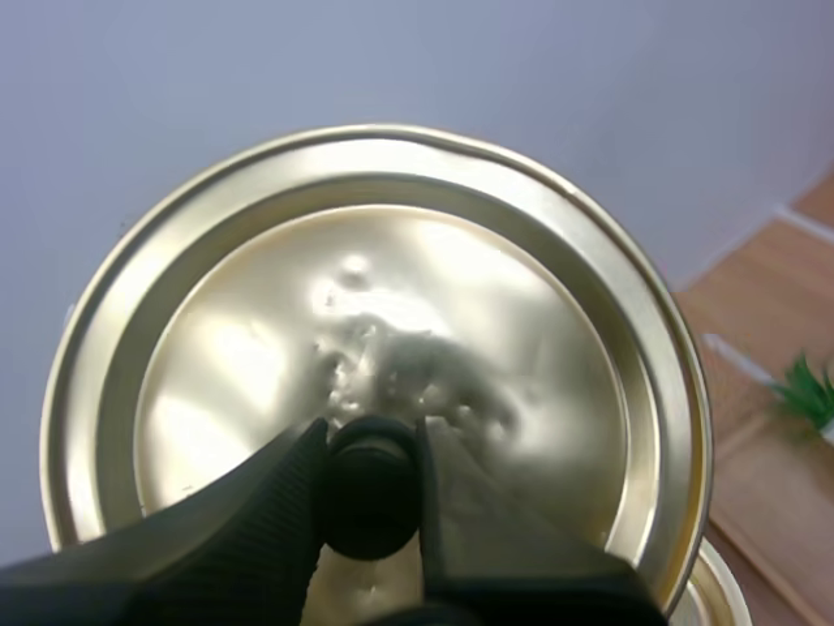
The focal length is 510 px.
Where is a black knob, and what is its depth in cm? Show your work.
Position in the image: (374, 504)
Edges: (369, 417), (369, 560)
Span in pixels = 560 - 417 = 143 px
Physical span: about 3.2 cm
Distance from the camera = focal length * physical span / span in pixels = 510 * 3.2 / 143 = 11.4 cm
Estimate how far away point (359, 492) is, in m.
0.11
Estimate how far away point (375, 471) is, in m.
0.11
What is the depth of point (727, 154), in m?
0.41
